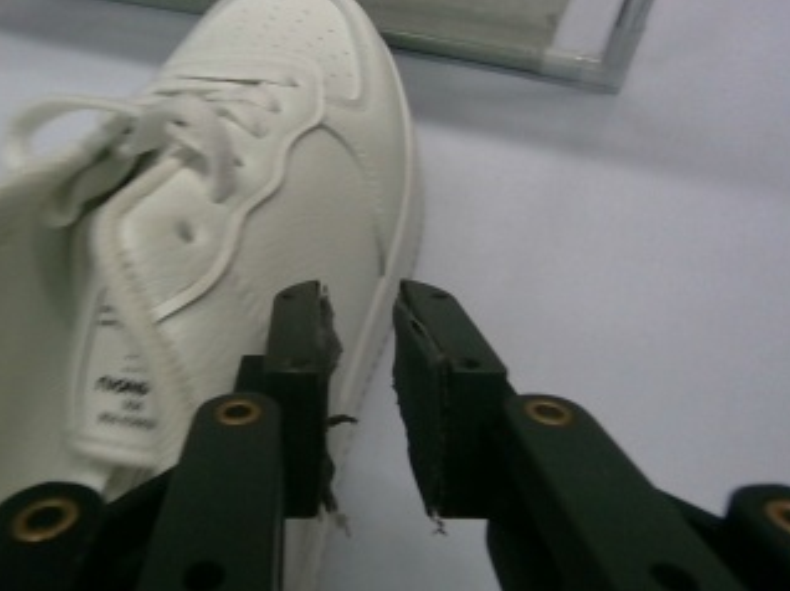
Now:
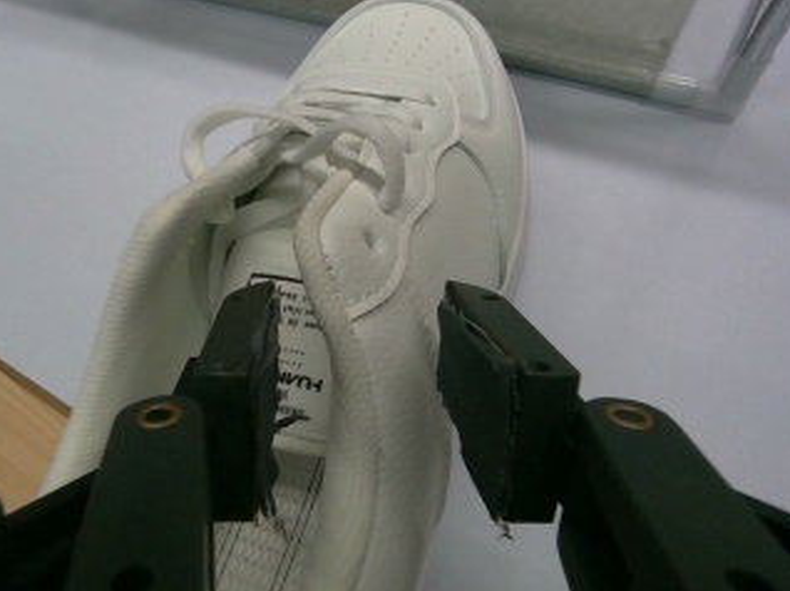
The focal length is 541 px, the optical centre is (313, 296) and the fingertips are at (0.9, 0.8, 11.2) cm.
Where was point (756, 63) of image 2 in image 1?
[631, 32]
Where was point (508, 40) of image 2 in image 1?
[398, 22]
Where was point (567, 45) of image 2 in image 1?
[457, 25]
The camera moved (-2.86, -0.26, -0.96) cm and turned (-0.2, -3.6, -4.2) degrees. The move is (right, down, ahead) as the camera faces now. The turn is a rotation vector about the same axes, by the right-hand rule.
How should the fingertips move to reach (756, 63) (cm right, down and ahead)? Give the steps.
Same point in image 1: (631, 32)
Lens distortion: small
Corrected for the turn = (631, 32) rotated by (0.2, 3.6, 4.2) degrees = (699, 45)
Parallax in x = 699 - 756 = -57 px
Pixels from centre = 699 - 313 = 386 px
Depth = (focal length · move right - pixels from centre · move ahead) / parallax = (541 · (-2.86) - 386 · (-0.96)) / (-57) = (-1547.26 - (-370.56)) / (-57) = -1176.7 / (-57) = 20.6 cm
Right of the camera ≈ 17.0 cm
Down from the camera ≈ -9.0 cm
From the fingertips = (right, down, depth) - fingertips = (17.0, -9.0, 20.6) - (0.9, 0.8, 11.2) = (16.1, -9.8, 9.4) cm
Is that point where the fingertips would close? no
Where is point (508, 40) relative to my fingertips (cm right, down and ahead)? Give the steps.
Same point in image 1: (398, 22)
Lens distortion: small
Corrected for the turn = (398, 22) rotated by (0.2, 3.6, 4.2) degrees = (454, 24)
Parallax in x = 454 - 508 = -54 px
Pixels from centre = 454 - 313 = 141 px
Depth = (focal length · move right - pixels from centre · move ahead) / parallax = (541 · (-2.86) - 141 · (-0.96)) / (-54) = (-1547.26 - (-135.36)) / (-54) = -1411.9 / (-54) = 26.1 cm
Right of the camera ≈ 9.5 cm
Down from the camera ≈ -12.5 cm
From the fingertips = (right, down, depth) - fingertips = (9.5, -12.5, 26.1) - (0.9, 0.8, 11.2) = (8.6, -13.3, 14.9) cm
Is that point where the fingertips would close? no
